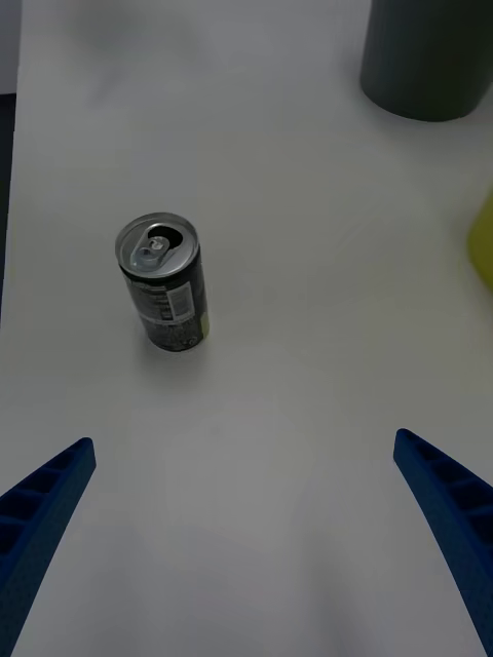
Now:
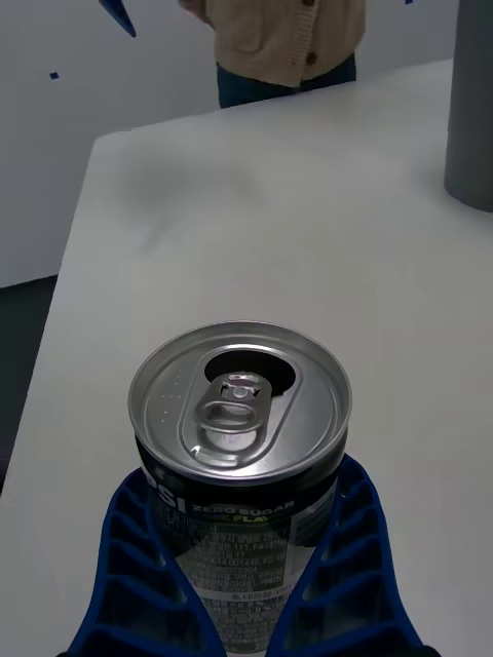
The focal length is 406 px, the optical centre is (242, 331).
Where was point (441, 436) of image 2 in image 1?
[290, 264]
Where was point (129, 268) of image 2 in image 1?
[82, 117]
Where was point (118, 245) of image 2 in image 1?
[70, 91]
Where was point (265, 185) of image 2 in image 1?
[209, 44]
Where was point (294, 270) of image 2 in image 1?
[220, 137]
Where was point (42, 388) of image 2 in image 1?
[20, 212]
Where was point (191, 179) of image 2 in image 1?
[138, 23]
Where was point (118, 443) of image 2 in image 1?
[83, 254]
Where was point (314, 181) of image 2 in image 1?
[254, 48]
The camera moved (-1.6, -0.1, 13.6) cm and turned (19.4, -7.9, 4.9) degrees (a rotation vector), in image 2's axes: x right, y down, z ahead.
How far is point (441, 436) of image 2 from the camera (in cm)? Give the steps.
Same point in image 1: (290, 264)
Lens distortion: small
With the camera's turn undone = (290, 264) rotated by (-19.4, 7.9, -4.9) degrees = (348, 396)
Shift in x = 348 − 441 = -93 px
Pixels from centre = 348 − 242 = 106 px
Depth = (focal length × move right − pixels from centre × move ahead) ÷ shift = (406 × (-1.6) − 106 × 13.6) ÷ (-93) = (-649.6 − 1441.6) ÷ (-93) = -2091.2 ÷ (-93) = 22.5 cm
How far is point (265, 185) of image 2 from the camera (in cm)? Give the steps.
Same point in image 1: (209, 44)
Lens distortion: too large to triangulate
Estimated depth ≈ 51.3 cm
